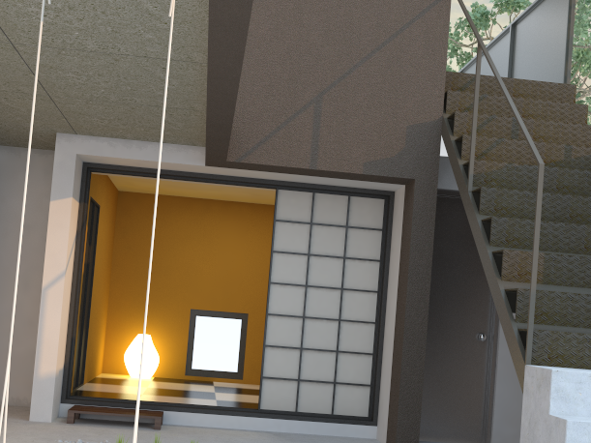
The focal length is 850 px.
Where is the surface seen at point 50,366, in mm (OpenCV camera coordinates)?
(-1840, 1086, 6321)

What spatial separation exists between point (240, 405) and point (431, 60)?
3.27m

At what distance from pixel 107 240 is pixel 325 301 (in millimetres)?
2984

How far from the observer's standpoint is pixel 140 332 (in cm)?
952

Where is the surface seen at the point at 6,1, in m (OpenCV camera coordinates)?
(-1.24, -0.94, 3.69)

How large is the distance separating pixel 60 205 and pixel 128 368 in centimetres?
321

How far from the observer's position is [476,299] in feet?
22.4

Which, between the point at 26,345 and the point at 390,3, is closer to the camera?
the point at 390,3

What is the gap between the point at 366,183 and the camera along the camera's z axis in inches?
269

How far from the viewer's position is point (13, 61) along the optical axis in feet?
15.2

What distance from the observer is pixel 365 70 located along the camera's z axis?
650 cm

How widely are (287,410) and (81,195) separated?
242cm

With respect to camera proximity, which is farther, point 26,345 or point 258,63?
point 26,345

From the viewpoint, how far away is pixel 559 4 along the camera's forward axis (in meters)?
7.53

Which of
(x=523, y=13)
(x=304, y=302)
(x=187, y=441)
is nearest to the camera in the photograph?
(x=187, y=441)

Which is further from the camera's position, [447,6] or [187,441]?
[447,6]

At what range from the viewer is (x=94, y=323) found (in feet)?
27.6

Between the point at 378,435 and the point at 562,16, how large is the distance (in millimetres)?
3857

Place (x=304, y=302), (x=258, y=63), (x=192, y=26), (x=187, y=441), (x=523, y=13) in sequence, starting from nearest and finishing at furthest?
(x=192, y=26) → (x=187, y=441) → (x=258, y=63) → (x=304, y=302) → (x=523, y=13)

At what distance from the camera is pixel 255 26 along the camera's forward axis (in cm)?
644

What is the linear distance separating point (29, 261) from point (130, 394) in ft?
4.80

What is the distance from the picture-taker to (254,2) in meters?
6.46

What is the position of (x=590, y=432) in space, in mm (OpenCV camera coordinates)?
(1334, 957, 3848)
